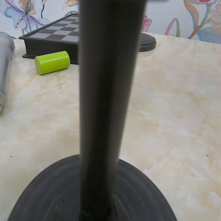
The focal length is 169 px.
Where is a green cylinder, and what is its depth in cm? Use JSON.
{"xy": [52, 62], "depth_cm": 30.1}
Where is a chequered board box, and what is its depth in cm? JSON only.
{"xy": [56, 32], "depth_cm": 39.3}
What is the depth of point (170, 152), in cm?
17.4
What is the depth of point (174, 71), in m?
0.328
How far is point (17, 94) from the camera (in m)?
0.256
